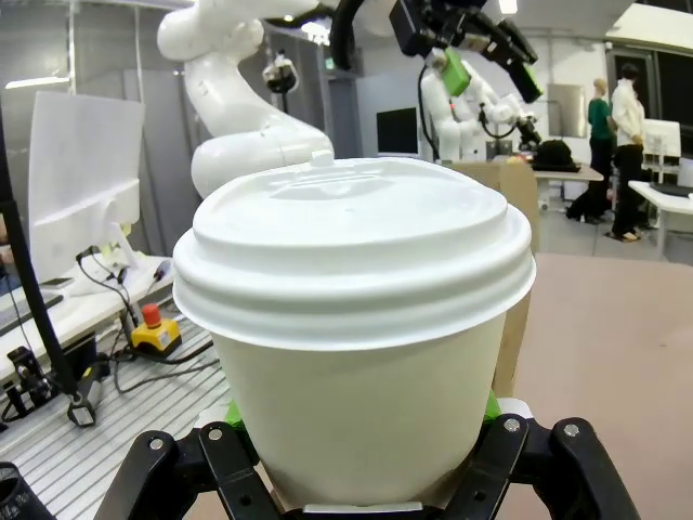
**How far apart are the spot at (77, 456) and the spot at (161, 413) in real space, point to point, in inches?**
6.5 inches

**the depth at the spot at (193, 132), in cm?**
366.0 centimetres

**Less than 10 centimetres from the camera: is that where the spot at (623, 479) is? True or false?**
false

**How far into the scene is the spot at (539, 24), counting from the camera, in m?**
4.349 metres

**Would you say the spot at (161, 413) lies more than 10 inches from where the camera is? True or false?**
true

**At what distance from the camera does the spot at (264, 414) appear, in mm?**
81 millimetres

